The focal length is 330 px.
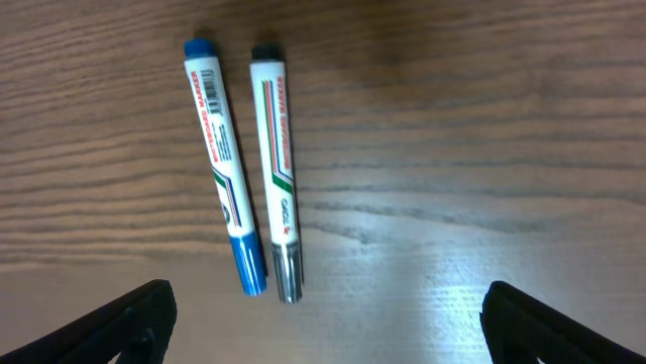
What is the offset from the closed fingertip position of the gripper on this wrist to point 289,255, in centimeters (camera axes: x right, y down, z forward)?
(-1.9, 0.6, 8.4)

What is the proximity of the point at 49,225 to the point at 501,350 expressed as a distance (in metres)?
0.265

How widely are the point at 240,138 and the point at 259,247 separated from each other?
65mm

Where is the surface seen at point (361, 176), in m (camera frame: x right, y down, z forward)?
(0.019, -0.003, 0.173)

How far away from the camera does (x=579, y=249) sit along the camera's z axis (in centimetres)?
16.8

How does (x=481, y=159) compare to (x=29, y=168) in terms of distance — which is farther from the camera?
(x=29, y=168)

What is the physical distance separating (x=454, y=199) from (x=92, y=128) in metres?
0.207

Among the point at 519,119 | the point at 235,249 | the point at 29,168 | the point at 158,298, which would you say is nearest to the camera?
the point at 158,298

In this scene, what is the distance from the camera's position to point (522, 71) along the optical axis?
0.481 ft

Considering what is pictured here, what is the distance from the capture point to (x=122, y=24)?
6.57 inches

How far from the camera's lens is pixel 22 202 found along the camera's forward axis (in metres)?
0.213

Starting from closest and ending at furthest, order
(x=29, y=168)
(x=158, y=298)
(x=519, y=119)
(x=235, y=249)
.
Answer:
(x=158, y=298)
(x=519, y=119)
(x=235, y=249)
(x=29, y=168)

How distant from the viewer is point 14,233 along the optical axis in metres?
0.223

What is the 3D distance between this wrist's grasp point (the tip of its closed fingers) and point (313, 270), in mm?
102

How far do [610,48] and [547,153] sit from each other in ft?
0.161

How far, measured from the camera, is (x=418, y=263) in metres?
0.184

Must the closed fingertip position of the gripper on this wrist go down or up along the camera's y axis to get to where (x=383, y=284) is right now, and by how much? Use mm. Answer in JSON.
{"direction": "down", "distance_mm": 26}

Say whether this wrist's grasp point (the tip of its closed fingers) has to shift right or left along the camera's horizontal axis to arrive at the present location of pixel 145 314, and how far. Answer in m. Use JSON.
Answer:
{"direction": "left", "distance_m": 0.044}

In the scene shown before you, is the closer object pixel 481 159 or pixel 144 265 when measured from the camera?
pixel 481 159

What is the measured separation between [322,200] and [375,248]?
0.041 metres

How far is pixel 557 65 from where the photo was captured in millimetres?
144

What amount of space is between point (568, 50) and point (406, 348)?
0.596 feet

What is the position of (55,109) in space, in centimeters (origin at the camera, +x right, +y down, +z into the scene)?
(-15.7, -4.2, 18.8)

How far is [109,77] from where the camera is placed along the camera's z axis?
177 millimetres

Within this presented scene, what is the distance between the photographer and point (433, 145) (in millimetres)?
163

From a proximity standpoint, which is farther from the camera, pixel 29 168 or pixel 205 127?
pixel 29 168

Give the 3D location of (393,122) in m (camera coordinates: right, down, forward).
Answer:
(0.033, -0.029, 0.162)
